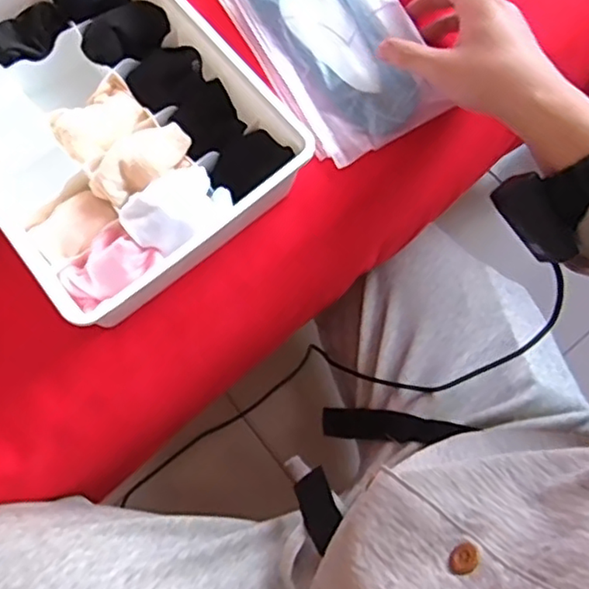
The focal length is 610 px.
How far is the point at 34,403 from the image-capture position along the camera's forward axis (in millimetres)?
457

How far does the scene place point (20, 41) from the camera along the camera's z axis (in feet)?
1.59

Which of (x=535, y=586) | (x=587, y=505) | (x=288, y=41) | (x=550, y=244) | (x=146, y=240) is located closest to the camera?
(x=535, y=586)

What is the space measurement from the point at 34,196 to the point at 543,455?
42.4cm

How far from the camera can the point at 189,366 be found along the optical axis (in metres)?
0.50

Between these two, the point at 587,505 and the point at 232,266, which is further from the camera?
the point at 232,266

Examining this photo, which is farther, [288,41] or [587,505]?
[288,41]

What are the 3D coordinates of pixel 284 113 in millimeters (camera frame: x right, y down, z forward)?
(-8, -133, 445)

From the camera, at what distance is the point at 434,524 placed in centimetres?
34.7

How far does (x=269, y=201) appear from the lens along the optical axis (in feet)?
1.50

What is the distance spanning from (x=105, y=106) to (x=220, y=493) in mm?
945

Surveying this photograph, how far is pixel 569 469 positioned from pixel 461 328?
11.43 inches

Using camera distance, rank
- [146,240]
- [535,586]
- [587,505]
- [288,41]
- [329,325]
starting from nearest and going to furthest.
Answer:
[535,586] → [587,505] → [146,240] → [288,41] → [329,325]

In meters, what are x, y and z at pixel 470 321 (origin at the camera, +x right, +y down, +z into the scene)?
(0.179, 0.027, 0.644)

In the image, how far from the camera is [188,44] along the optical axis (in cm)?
49.5

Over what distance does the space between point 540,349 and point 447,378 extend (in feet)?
0.33

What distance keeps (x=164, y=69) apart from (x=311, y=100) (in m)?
0.13

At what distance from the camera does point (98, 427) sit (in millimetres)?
484

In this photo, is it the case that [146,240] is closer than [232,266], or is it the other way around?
[146,240]

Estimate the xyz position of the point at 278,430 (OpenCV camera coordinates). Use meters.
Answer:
(-0.032, 0.245, 1.129)

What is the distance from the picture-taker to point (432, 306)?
0.66 meters

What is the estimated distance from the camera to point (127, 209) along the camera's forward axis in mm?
433

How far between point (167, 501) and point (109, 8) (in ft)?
3.20
